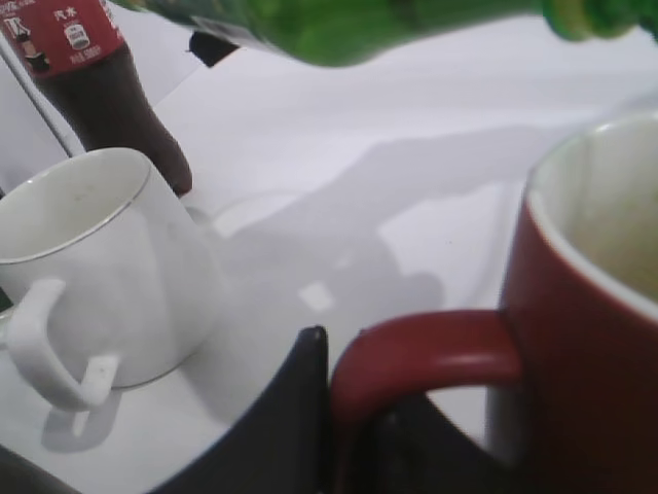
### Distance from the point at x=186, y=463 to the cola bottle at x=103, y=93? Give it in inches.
8.7 inches.

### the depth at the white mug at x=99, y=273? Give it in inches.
8.4 inches.

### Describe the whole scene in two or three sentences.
A white mug and a red mug with a pale inside are on a white surface, seen from very close up. A dark drink bottle with a red label is behind the white mug, and a shiny green bottle-like object crosses the top of the view. Dark, blurry shapes, probably parts of the gripper, show along the bottom.

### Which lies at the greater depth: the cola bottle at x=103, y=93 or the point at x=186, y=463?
The cola bottle at x=103, y=93.

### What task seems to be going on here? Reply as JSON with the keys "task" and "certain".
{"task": "probably reaching for the red mug by its handle", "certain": false}

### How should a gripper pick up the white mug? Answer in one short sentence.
Grip it by its handle or rim and keep it upright while lifting.

